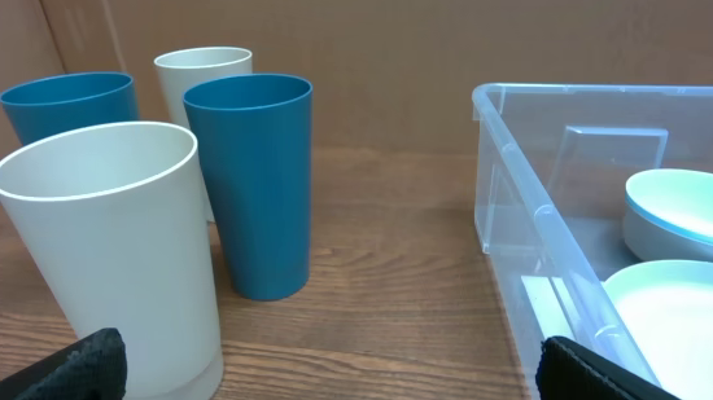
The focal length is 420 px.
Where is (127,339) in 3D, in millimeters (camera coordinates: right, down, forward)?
(-115, 70, 204)

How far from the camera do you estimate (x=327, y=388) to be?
27.4 centimetres

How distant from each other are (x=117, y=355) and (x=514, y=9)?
1.814ft

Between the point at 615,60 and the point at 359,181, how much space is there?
34.8cm

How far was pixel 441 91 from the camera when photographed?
57.2 centimetres

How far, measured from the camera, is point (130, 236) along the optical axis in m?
0.178

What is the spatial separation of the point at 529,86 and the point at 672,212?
161 mm

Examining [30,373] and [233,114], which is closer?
[30,373]

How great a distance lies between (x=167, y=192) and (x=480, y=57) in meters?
0.470

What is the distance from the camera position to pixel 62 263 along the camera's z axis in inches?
7.01

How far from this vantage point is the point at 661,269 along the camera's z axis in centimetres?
32.5

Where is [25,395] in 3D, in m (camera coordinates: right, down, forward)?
(-0.052, 0.031, 0.063)

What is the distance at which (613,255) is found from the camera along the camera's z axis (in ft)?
1.283

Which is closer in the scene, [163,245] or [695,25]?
[163,245]

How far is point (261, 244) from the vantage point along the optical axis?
1.021 ft

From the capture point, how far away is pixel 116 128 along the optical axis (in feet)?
0.758
